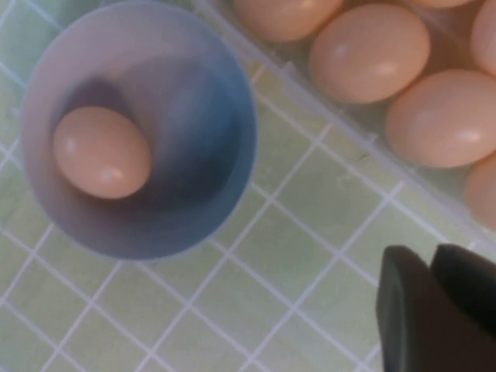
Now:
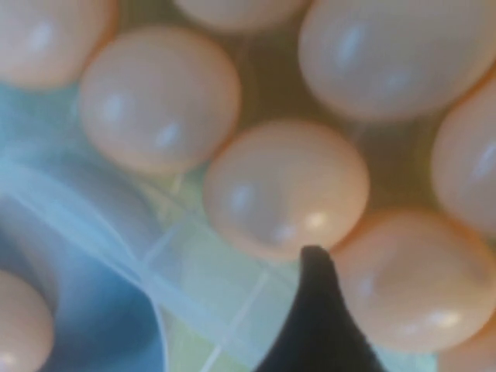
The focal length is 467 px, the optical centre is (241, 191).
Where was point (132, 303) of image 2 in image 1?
[207, 162]
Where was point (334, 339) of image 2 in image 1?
on the gripper
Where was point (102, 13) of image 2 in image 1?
out of view
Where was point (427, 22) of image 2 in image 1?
out of view
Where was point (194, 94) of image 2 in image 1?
out of view
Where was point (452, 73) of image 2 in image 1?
out of view
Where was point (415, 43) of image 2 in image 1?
out of view
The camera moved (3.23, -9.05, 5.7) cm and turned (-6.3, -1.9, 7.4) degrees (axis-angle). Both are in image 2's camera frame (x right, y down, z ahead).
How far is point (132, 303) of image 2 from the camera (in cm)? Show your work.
Same point in image 1: (207, 162)
Lens distortion: small
Without the rotation = (207, 162) rotated by (6.3, 1.9, -7.4) degrees = (215, 114)
Disparity in y = 114 - 303 = -189 px
Pixels from centre = 114 - 191 = -77 px
Depth = (focal length · move down - pixels from centre · move ahead) / disparity = (467 · (-9.05) - (-77) · 5.7) / (-189) = (-4226.35 - (-438.9)) / (-189) = -3787.45 / (-189) = 20.0 cm
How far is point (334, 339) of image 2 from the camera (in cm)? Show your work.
Same point in image 1: it moves with the camera, so can't triangulate
Depth by eye ≈ 7.2 cm
